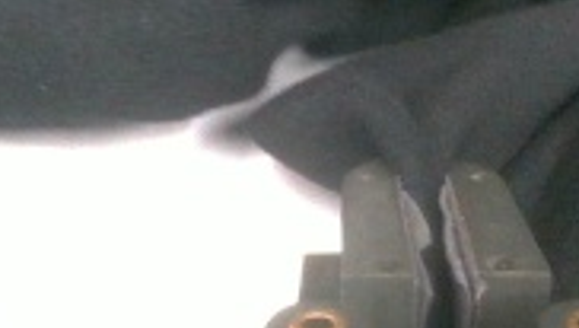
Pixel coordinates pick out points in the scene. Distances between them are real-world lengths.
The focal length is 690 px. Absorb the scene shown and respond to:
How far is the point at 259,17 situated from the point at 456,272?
0.074m

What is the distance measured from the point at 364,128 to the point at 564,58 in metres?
0.044

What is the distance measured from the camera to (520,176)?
0.126 meters

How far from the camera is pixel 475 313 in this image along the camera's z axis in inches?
3.03

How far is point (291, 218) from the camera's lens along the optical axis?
0.142m

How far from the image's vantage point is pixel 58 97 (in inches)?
5.53

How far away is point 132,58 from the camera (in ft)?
0.445

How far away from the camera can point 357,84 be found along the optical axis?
131mm

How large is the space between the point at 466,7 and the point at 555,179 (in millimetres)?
46

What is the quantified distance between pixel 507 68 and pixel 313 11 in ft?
0.134

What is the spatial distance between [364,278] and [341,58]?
7.3 cm

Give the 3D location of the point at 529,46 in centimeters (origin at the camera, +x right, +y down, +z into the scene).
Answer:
(4.8, -2.3, 13.4)

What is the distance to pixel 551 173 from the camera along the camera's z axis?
0.126 metres

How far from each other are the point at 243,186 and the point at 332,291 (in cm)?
5.5

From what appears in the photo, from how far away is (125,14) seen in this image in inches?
5.31

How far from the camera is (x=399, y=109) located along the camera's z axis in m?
0.129

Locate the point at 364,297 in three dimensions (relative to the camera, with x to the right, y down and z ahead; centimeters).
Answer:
(0.9, 1.6, 8.0)

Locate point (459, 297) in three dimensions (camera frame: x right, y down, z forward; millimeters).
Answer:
(21, 16, 82)
